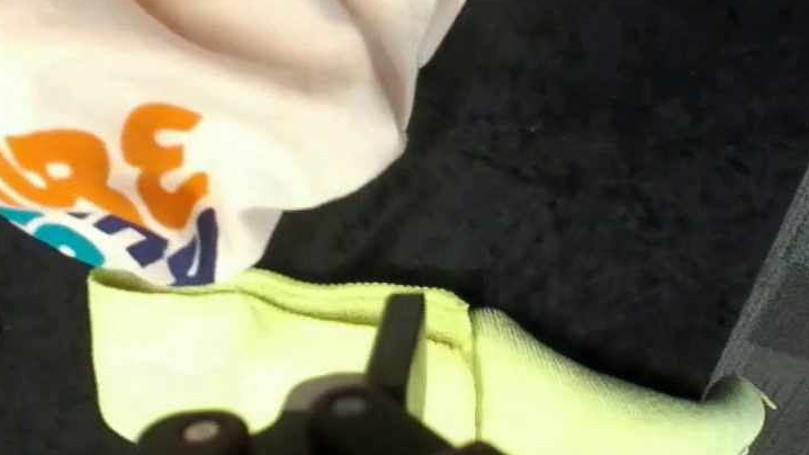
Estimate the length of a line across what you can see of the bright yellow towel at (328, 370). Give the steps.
True span ≈ 27.0 cm
Opposite edges: (93, 333), (753, 439)
Span in pixels = √((753 − 93)² + (439 − 333)²) = 668 px
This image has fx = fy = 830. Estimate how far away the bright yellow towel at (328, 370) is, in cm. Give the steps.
Distance = focal length × true span ÷ span in pixels = 830 × 27.0 ÷ 668 = 33.5 cm
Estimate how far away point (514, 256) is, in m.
0.315
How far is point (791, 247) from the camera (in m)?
1.348
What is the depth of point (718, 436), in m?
0.338
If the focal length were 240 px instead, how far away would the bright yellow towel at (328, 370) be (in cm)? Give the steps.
Distance = focal length × true span ÷ span in pixels = 240 × 27.0 ÷ 668 = 9.7 cm
